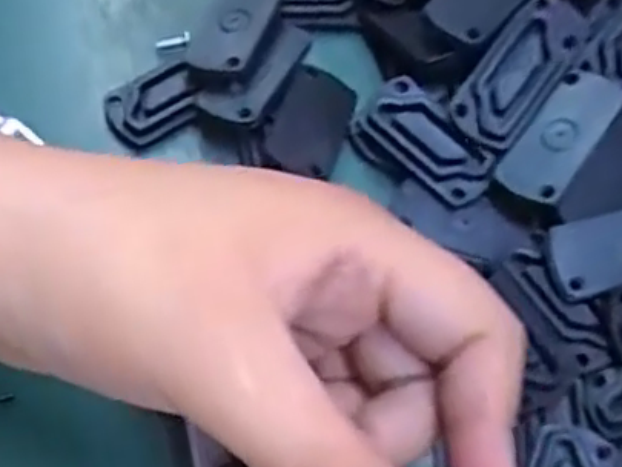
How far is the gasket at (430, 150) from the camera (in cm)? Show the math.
Edge pixels: (367, 103), (489, 185)
Actual size ≈ 4.8 cm
Size in the image = √((489 - 367)² + (185 - 103)²) = 147 px
Focal length ≈ 900 px
Depth = focal length · actual size / size in the image = 900 · 4.8 / 147 = 29.4 cm
